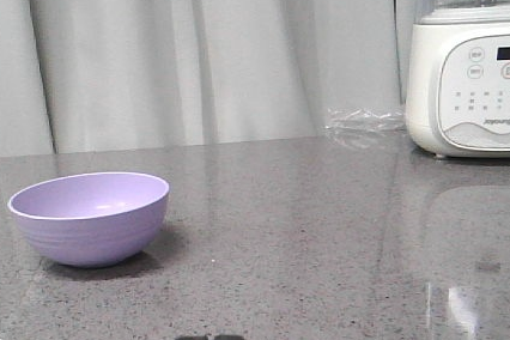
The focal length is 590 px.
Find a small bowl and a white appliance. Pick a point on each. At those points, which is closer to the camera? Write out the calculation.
Small bowl: at (96, 219), depth ≈ 44.3 cm
White appliance: at (503, 31), depth ≈ 66.8 cm
Compare the depths: 44.3 < 66.8
Closer: small bowl
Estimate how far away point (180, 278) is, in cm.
47.2
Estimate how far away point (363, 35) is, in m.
0.92
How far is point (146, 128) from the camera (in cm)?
93.8
